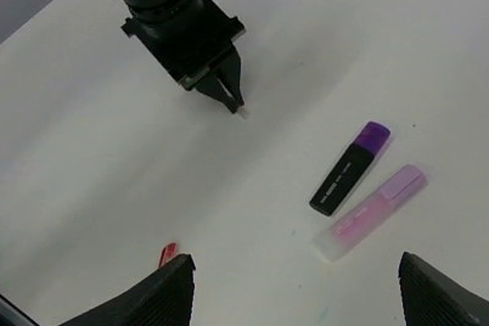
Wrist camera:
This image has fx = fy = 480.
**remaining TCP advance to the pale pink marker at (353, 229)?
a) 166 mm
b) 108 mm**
a

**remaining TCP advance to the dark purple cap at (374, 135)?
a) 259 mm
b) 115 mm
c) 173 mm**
a

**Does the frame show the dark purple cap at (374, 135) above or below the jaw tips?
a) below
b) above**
b

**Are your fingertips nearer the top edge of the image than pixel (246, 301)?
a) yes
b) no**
a

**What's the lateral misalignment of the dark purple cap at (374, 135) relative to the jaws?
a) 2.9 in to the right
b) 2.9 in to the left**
a

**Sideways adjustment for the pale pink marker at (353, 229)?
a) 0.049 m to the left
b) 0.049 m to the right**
b

